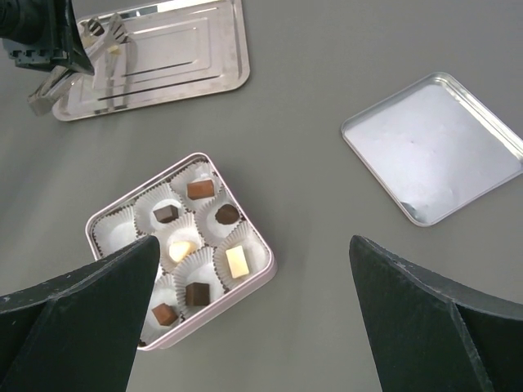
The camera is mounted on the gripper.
> In 3D, how far are the fingertips from the white fluted paper cup seen at <243, 236>? I need it in cm.
about 25.6 cm
> In 3D, how far are the fingertips from the brown chocolate seen at <197, 291>? I need it in cm.
about 25.6 cm
> In 3D, how far are the fingertips from the tray seen at <436, 149>? I need it in cm.
about 38.6 cm
